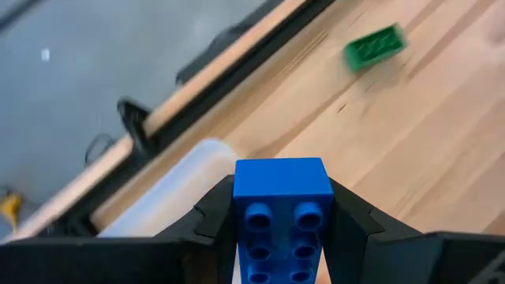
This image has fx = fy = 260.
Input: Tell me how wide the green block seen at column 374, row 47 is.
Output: around 3.4cm
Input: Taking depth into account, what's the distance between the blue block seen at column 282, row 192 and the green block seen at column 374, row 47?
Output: around 29.0cm
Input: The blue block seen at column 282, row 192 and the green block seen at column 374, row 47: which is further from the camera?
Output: the green block
